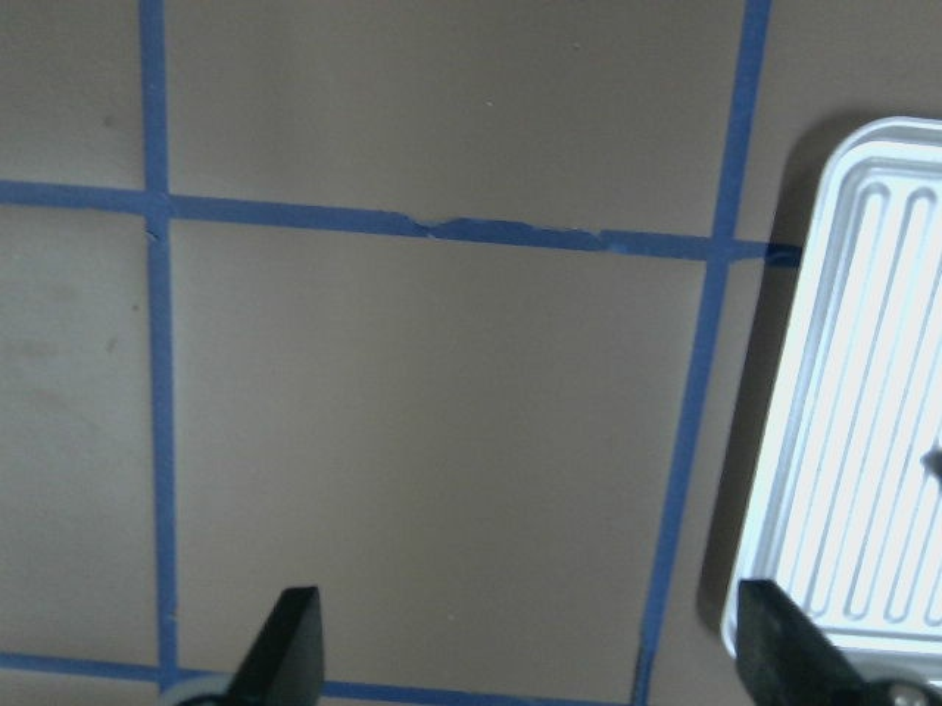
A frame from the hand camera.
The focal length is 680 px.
Lateral shift needed to align the end effector with the tray at pixel (855,440)? No need to be exact. Spell it out. -> right: sixteen centimetres
Along the approach vector, what's the offset from the TCP to the tray at pixel (855,440)? No need to be exact. Spell it out. -> fifteen centimetres
